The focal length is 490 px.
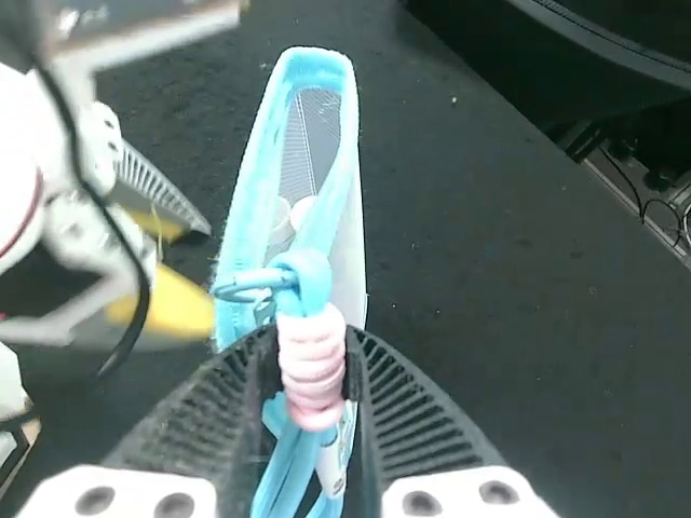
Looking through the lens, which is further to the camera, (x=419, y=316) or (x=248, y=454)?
(x=419, y=316)

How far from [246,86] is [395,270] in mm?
210

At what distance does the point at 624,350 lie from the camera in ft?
1.278

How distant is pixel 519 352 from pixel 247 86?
0.316 metres

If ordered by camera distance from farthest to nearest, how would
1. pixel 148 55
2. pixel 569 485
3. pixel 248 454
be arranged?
pixel 148 55
pixel 569 485
pixel 248 454

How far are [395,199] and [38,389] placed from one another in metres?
0.285

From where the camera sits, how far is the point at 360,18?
1.651 feet

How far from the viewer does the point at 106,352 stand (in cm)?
31.1

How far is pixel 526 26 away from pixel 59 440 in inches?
20.87

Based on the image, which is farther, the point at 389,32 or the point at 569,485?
the point at 389,32

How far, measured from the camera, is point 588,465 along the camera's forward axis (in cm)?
34.2

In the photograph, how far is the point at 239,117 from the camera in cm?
41.5

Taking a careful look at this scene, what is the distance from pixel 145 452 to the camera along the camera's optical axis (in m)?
0.085

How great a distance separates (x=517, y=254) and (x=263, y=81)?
26.8 cm

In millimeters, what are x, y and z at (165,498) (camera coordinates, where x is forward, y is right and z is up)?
(74, -26, -37)

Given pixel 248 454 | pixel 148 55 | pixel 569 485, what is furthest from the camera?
pixel 148 55

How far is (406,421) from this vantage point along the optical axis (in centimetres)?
9.6

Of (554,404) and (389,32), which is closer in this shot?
(554,404)

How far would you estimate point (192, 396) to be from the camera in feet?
0.328

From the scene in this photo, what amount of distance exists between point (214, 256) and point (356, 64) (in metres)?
0.245

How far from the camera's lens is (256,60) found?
449 mm

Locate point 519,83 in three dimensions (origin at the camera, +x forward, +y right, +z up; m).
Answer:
(0.562, 0.206, 0.194)

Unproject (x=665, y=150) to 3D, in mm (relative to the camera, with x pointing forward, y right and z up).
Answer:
(1123, 746, 235)
